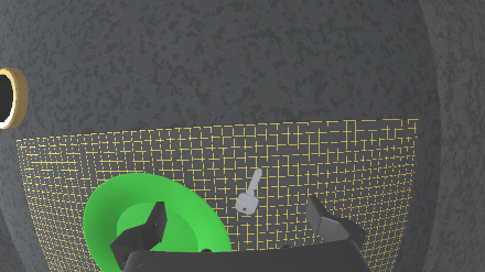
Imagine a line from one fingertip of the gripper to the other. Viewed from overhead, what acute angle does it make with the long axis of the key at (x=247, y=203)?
70°

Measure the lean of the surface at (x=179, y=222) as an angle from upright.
89°

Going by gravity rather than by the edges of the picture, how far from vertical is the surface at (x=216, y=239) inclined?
64°

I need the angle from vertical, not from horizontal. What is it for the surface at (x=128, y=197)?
66°

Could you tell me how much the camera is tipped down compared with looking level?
83°

